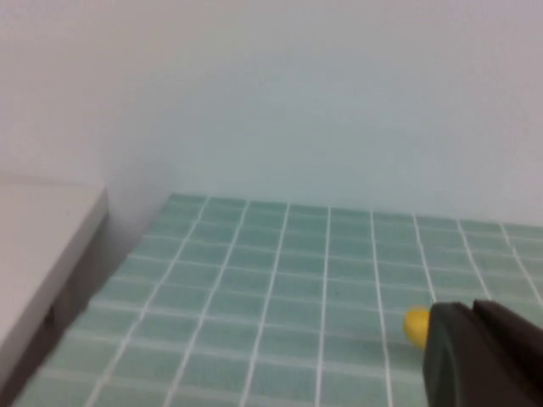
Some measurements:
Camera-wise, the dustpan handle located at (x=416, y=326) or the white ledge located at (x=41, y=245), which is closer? the dustpan handle
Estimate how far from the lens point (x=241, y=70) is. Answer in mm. 581 mm
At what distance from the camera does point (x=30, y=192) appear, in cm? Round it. 66 cm
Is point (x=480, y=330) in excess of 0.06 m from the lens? yes
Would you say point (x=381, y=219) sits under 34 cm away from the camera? no
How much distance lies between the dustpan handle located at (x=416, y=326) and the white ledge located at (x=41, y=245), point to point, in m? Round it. 0.39 m
